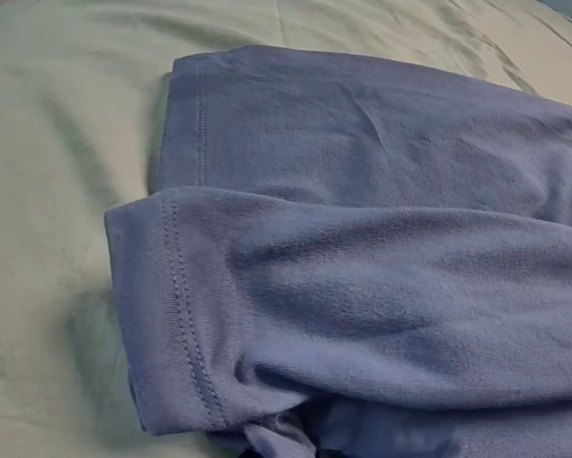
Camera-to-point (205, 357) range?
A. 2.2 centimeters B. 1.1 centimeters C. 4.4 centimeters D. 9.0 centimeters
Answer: D
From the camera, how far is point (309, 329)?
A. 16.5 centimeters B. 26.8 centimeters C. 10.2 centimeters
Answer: C
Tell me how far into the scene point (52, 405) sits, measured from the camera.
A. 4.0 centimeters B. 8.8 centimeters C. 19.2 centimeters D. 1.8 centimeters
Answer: B
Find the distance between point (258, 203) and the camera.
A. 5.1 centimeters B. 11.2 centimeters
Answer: B
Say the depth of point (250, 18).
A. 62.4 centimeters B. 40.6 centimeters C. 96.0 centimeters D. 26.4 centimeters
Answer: D
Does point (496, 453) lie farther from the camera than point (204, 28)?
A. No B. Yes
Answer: A
